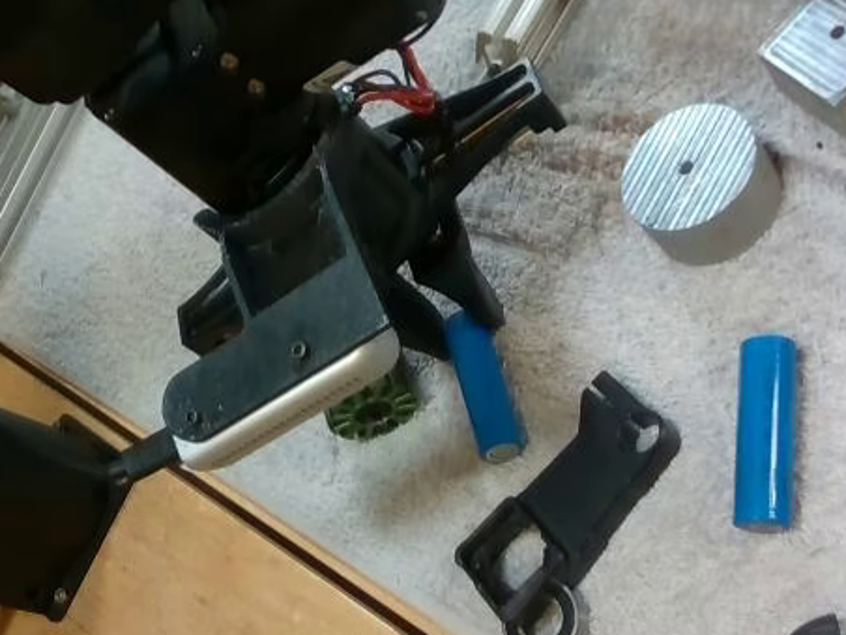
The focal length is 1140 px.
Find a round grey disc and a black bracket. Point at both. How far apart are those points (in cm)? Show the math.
Round grey disc: at (700, 186), depth ~ 40.3 cm
Black bracket: at (581, 499), depth ~ 41.4 cm
Offset across the image ~ 11.7 cm
Depth offset = 41.4 - 40.3 = 1.1 cm
Straight-line distance = sqrt(offset across the image**2 + depth offset**2) = sqrt(11.7**2 + 1.1**2) = 11.8 cm
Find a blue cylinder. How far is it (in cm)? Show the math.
Location: (762, 508)
Opposite edges: (762, 531), (769, 336)
Span in pixels = sqrt((769 - 762)**2 + (531 - 336)**2) = 195 px
True span ~ 6.6 cm
Depth = focal length * true span / span in pixels = 1140 * 6.6 / 195 = 38.6 cm
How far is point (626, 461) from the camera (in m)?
0.409
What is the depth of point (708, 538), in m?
0.394
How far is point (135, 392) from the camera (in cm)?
61.3
